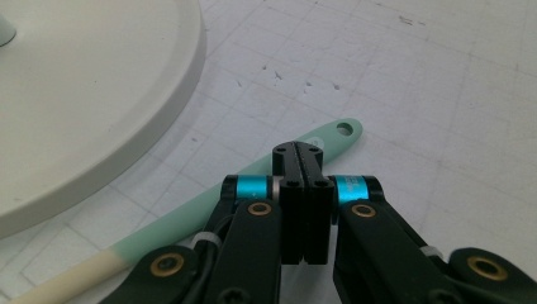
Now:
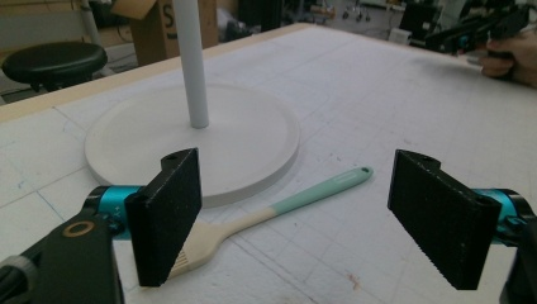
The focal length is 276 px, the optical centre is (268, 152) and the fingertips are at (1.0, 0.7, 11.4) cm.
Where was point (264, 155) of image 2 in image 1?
[119, 94]
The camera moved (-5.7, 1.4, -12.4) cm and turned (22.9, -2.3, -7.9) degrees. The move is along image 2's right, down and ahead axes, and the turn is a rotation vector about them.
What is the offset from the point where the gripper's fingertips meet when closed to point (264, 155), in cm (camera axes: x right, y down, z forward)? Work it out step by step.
Same point in image 1: (119, 94)
Lens distortion: small
Corrected for the turn = (119, 94) rotated by (-22.9, 2.3, 7.9) degrees = (137, 187)
Shift in x = 137 - 264 = -127 px
Pixels from centre = 137 - 268 = -131 px
Depth = (focal length * move right - pixels from centre * move ahead) / shift = (276 * (-5.7) - (-131) * (-12.4)) / (-127) = (-1573.2 - 1624.4) / (-127) = -3197.6 / (-127) = 25.2 cm
Right of the camera = (x - centre x) * depth / focal length = (264 - 268) * 25.2 / 276 = -0.4 cm
Down from the camera = (y - centre y) * depth / focal length = (155 - 152) * 25.2 / 276 = 0.3 cm
Offset = (right, down, depth) - fingertips = (-0.4, 0.3, 25.2) - (1.0, 0.7, 11.4) = (-1.4, -0.4, 13.8) cm
Would closing now pinch that exact spot? no
